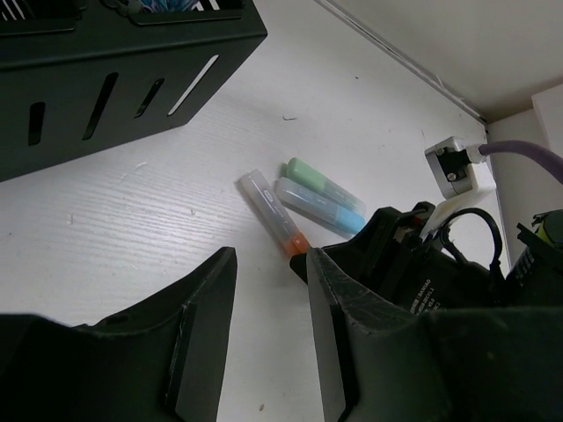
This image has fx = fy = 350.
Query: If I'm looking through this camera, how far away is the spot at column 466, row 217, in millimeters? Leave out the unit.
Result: 596
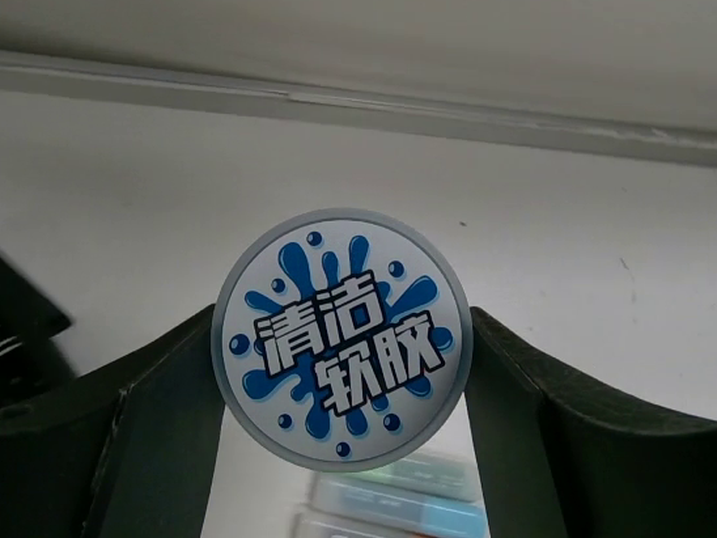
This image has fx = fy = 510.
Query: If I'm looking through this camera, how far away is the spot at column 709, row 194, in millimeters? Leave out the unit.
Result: 529
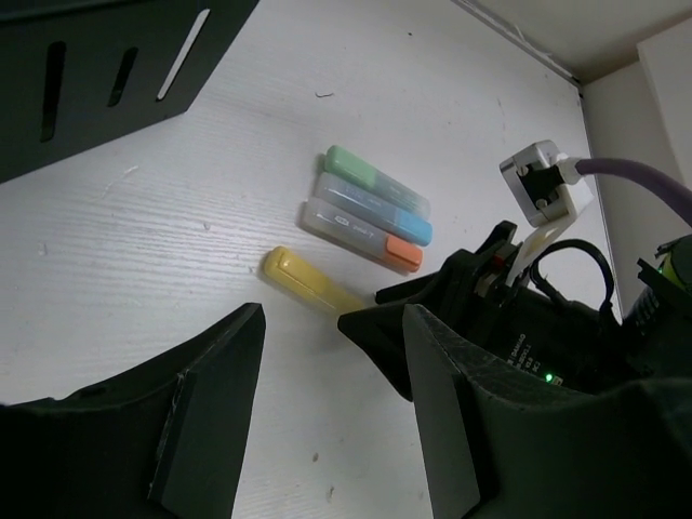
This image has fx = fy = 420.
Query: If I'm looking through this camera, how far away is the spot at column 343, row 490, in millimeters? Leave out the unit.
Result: 297
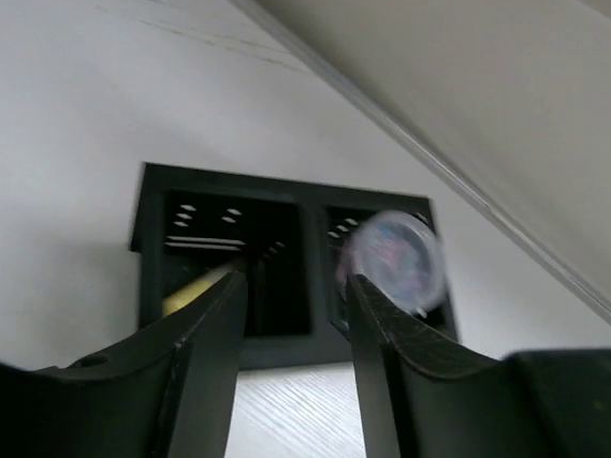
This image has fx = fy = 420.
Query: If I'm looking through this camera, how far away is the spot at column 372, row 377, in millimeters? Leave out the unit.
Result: 85
